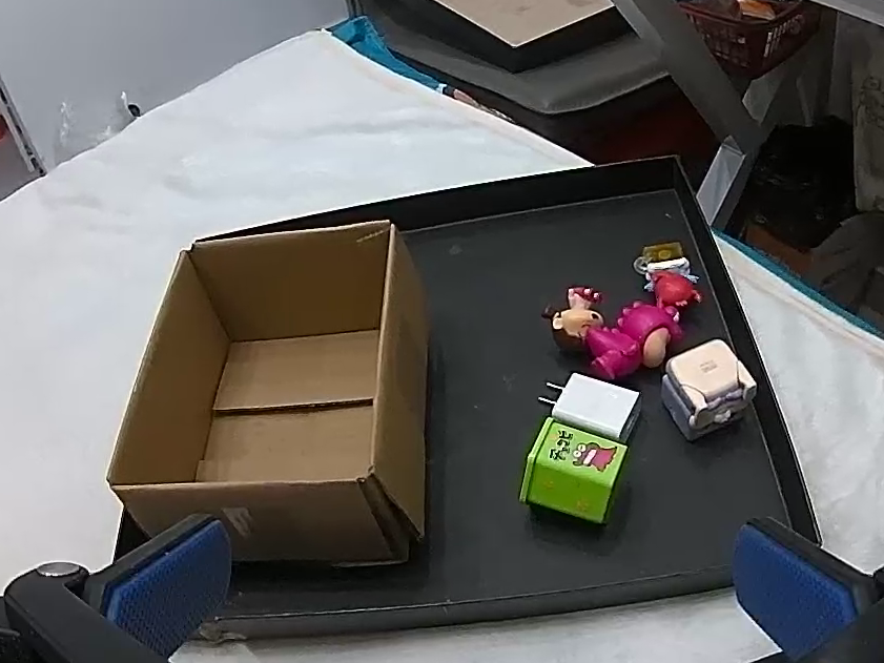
(1) Suppose the image is cut in two down the middle and only the right piece is saved. Is the white adapter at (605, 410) in the saved piece?
Solution: yes
(2) Would the white adapter be in the half of this photo touching the neighbouring image if the neighbour went on the left?
Solution: no
